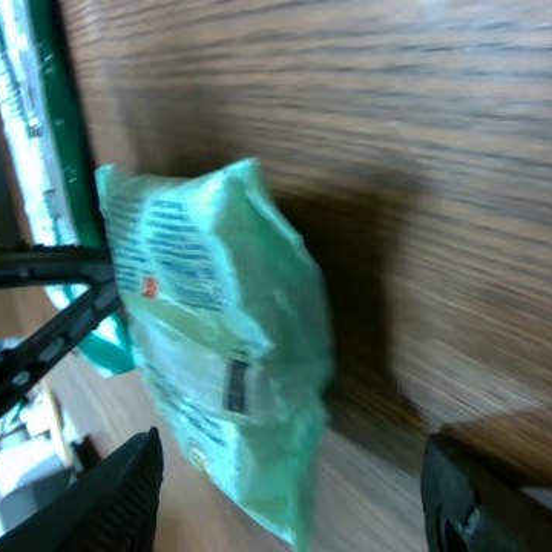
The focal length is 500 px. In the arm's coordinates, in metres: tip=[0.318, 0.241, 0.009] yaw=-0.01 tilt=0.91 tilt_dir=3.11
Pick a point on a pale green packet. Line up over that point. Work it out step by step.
Pale green packet: at (221, 284)
Going straight down, the gripper lands at: (375, 410)
Offset right in the image ~ -0.019 m
Offset up in the image ~ 0.030 m
Image right, in the arm's axes = (cos(yaw), sin(yaw)) = (cos(-0.01), sin(-0.01)) = (1.000, -0.010)
Image up, in the arm's axes = (-sin(yaw), cos(yaw)) = (0.010, 1.000)
Move = offset right * image right + offset up * image up = -0.019 * (1.000, -0.010) + 0.030 * (0.010, 1.000) = (-0.019, 0.030) m
Goal = tip + move = (0.318, 0.241) + (-0.019, 0.030) = (0.299, 0.271) m
Length of the move = sqrt((-0.019)**2 + 0.030**2) = 0.036 m
Lined up already (within 0.02 m)? 0.036 >= 0.02, so no
